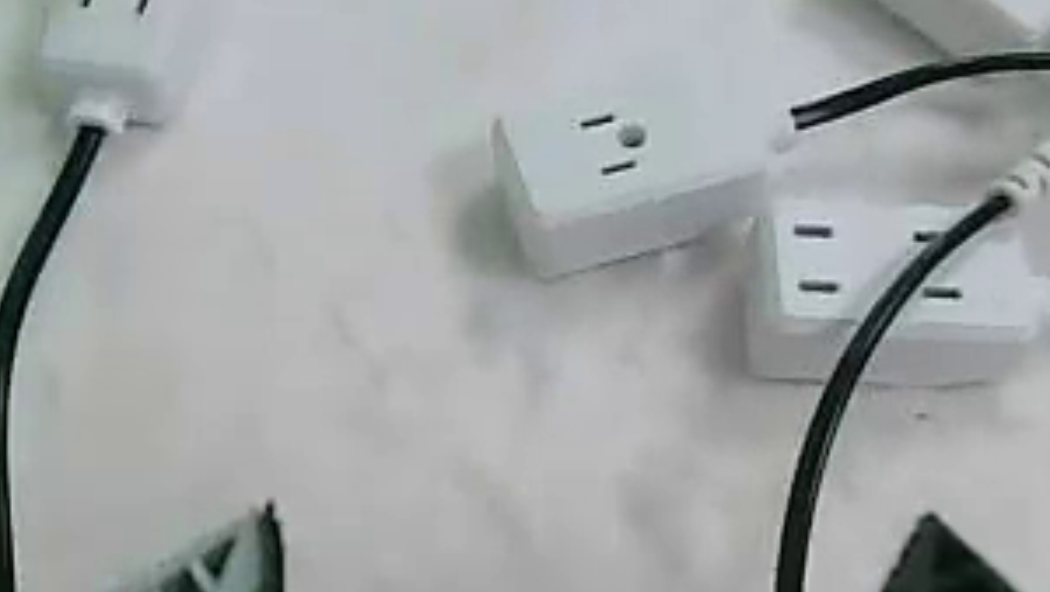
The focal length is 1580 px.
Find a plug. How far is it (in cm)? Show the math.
Location: (621, 169)
Edge pixels: (504, 202), (771, 130)
Apparent size = √((771 - 504)² + (202 - 130)²) = 277 px
Actual size ≈ 5.6 cm
Distance = focal length × actual size / apparent size = 1580 × 5.6 / 277 = 31.9 cm
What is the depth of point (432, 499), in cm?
29.1
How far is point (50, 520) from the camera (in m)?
0.294
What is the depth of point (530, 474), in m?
0.292
